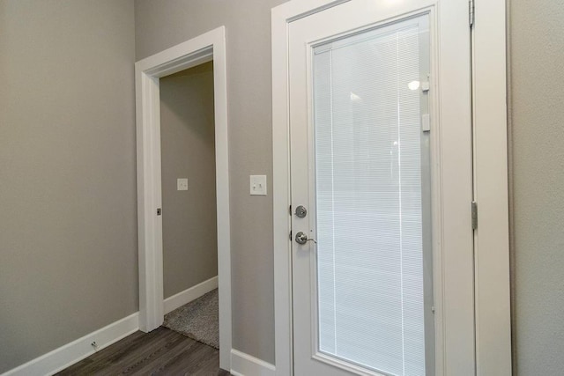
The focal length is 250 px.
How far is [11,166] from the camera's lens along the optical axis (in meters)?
1.49

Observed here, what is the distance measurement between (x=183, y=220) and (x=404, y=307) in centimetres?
213

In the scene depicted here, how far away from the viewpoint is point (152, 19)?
198 centimetres

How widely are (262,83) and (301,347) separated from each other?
4.97 feet

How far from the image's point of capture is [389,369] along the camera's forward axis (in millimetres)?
1148

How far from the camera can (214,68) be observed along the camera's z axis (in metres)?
1.64

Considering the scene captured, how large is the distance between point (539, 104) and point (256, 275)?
1.45m

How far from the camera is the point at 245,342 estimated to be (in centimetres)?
157

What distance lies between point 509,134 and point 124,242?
2533 mm

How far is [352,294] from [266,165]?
834 millimetres

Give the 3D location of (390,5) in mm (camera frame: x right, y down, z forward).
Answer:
(483, -809, 1099)

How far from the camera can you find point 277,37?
1394 millimetres

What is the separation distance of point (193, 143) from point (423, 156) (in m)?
2.24

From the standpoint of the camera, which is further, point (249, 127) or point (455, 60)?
point (249, 127)

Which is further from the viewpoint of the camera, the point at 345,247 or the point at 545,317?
the point at 345,247

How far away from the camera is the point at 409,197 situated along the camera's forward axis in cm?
109

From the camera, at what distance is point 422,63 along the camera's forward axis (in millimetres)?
1054

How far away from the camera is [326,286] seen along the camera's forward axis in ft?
4.29

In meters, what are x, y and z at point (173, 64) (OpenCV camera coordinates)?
(-0.83, -0.94, 1.89)

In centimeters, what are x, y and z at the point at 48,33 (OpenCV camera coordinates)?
(-156, -103, 165)

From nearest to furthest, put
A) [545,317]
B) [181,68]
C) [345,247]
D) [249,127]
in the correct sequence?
[545,317], [345,247], [249,127], [181,68]

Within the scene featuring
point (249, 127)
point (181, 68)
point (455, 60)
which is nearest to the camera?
point (455, 60)
